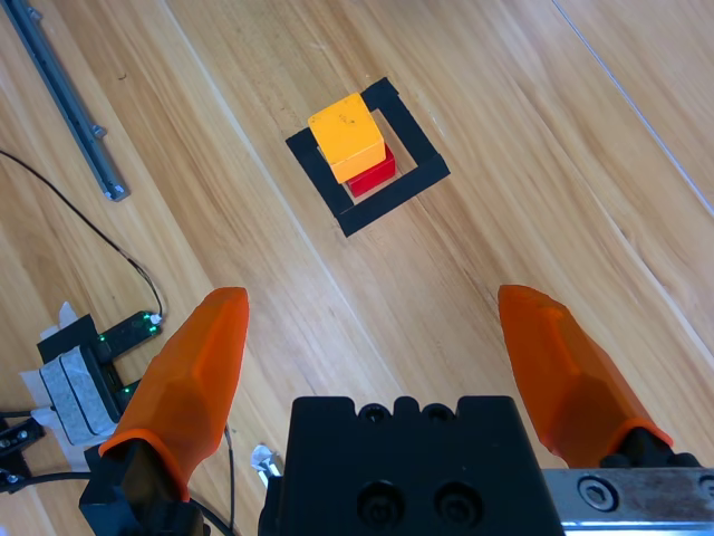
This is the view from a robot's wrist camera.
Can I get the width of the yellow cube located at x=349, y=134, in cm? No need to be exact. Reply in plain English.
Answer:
A grasp on the yellow cube located at x=349, y=134 requires a jaw opening of about 4cm.
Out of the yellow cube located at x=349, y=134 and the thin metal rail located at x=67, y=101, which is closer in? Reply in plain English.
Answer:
In the comparison between the yellow cube located at x=349, y=134 and the thin metal rail located at x=67, y=101, the closer to the camera is the yellow cube.
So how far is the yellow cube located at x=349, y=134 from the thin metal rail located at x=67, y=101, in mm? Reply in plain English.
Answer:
The real-world distance between the yellow cube located at x=349, y=134 and the thin metal rail located at x=67, y=101 is approximately 276mm.
